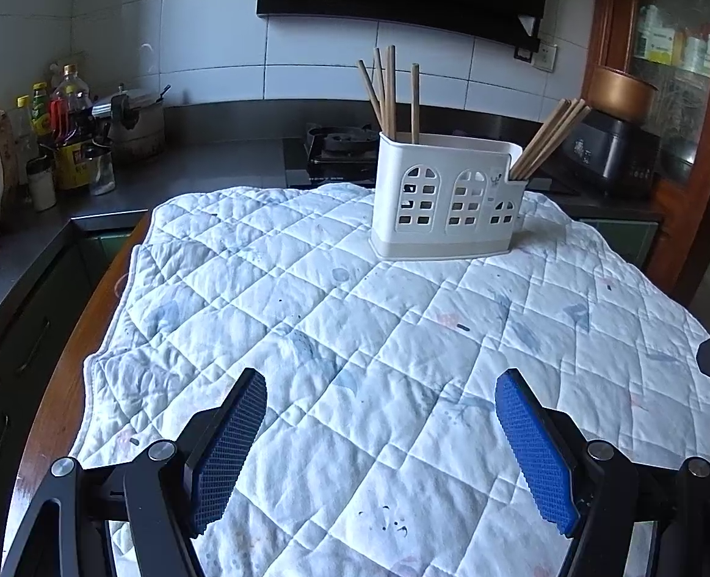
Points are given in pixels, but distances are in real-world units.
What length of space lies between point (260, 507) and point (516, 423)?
0.576 ft

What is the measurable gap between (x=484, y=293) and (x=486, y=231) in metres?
0.099

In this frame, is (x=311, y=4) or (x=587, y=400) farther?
(x=311, y=4)

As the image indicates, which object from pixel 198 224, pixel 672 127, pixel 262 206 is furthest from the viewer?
pixel 672 127

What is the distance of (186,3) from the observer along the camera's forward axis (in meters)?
0.776

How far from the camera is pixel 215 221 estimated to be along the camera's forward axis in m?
0.515

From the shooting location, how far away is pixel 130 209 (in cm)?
60.3

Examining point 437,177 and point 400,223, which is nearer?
point 437,177

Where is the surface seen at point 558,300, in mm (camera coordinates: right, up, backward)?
(242, -15, -403)

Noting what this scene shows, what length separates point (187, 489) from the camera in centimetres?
6.7

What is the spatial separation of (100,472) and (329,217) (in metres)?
0.505

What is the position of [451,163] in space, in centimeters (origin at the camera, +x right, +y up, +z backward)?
(10.6, 13.8, -39.2)

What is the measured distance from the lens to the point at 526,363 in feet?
1.031

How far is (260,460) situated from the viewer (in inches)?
8.93

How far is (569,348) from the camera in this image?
1.094 ft

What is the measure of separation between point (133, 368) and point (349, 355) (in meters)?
0.185

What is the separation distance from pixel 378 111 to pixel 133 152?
0.747 meters

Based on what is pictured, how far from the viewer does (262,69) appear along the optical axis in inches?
37.66

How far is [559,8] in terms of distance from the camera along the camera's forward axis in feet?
3.090

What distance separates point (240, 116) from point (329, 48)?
335 millimetres

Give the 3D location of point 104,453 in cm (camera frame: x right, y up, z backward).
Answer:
(-18.3, -12.0, -20.9)

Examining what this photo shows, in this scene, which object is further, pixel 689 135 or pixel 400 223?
pixel 689 135

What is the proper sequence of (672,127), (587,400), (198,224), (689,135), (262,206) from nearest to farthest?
(587,400) → (198,224) → (262,206) → (689,135) → (672,127)
